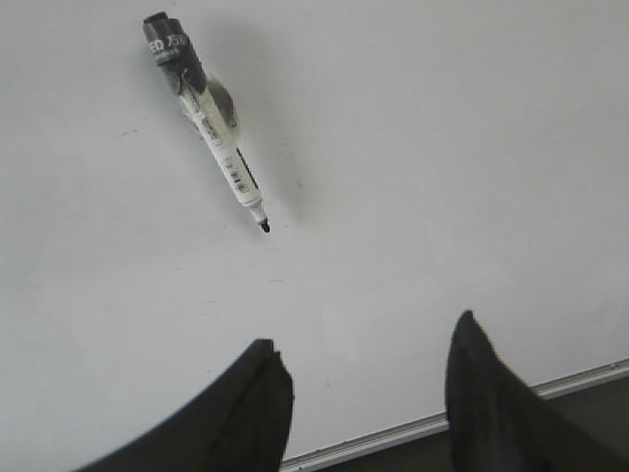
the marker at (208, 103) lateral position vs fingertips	left 8 cm
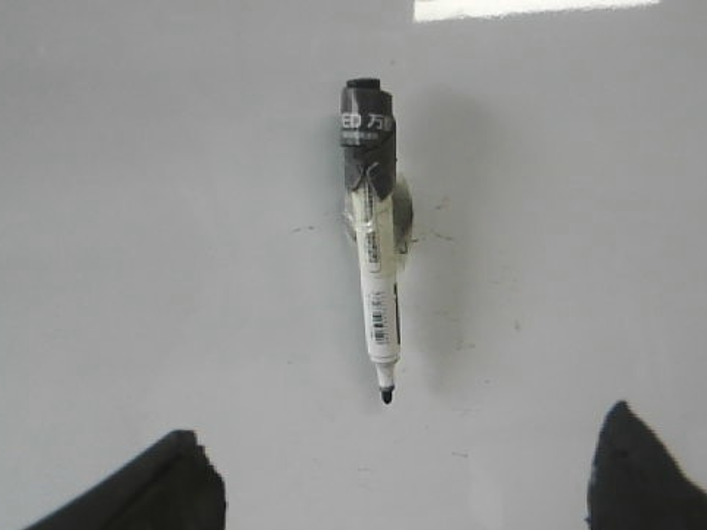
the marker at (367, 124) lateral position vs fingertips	left 1 cm
